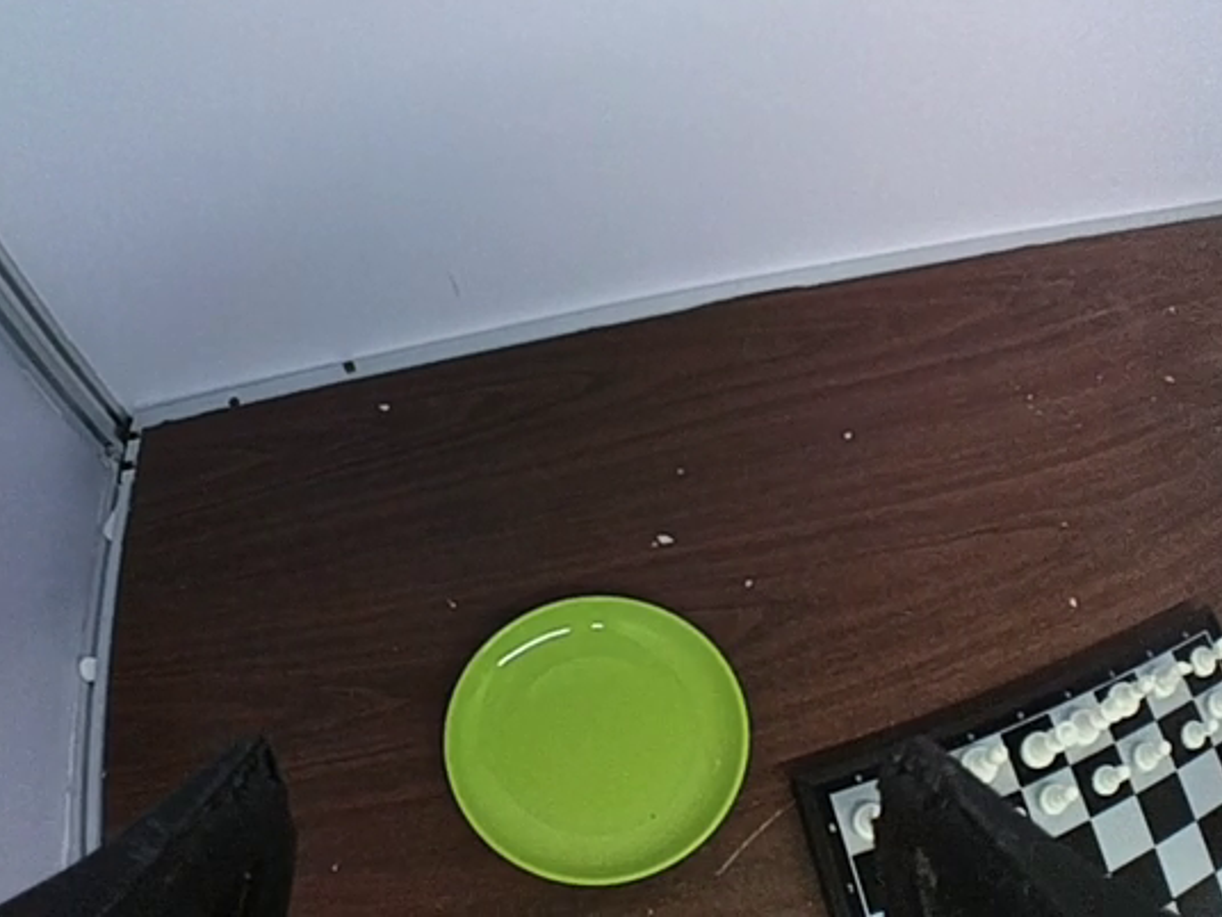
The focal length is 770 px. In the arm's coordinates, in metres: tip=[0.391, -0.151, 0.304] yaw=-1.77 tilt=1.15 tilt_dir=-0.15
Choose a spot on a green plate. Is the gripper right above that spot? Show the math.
Green plate: at (598, 717)
Where the gripper would land: (642, 905)
Gap right in the image ≈ -0.021 m
Gap up in the image ≈ 0.098 m
Image right, in the arm's axes = (cos(yaw), sin(yaw)) = (cos(-1.77), sin(-1.77)) = (-0.198, -0.980)
Image up, in the arm's axes = (-sin(yaw), cos(yaw)) = (0.980, -0.198)
Move = gap right × image right + gap up × image up = -0.021 × (-0.198, -0.980) + 0.098 × (0.980, -0.198) = (0.100, 0.001) m
New position = tip + move = (0.391, -0.151) + (0.100, 0.001) = (0.491, -0.150) m
Length of the move = √(0.100² + 0.001²) = 0.100 m
Lined up (within 0.02 m)? 0.100 ≥ 0.02, so no
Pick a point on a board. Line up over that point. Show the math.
Board: at (1161, 815)
Where the gripper would land: (642, 905)
Gap right in the image ≈ 0.275 m
Gap up in the image ≈ -0.001 m
Image right, in the arm's axes = (cos(yaw), sin(yaw)) = (cos(-1.77), sin(-1.77)) = (-0.198, -0.980)
Image up, in the arm's axes = (-sin(yaw), cos(yaw)) = (0.980, -0.198)
Move = gap right × image right + gap up × image up = 0.275 × (-0.198, -0.980) + (-0.001) × (0.980, -0.198) = (-0.055, -0.269) m
New position = tip + move = (0.391, -0.151) + (-0.055, -0.269) = (0.336, -0.420) m
Length of the move = √((-0.055)² + (-0.269)²) = 0.275 m
Lined up already (within 0.02 m)? 0.275 ≥ 0.02, so no
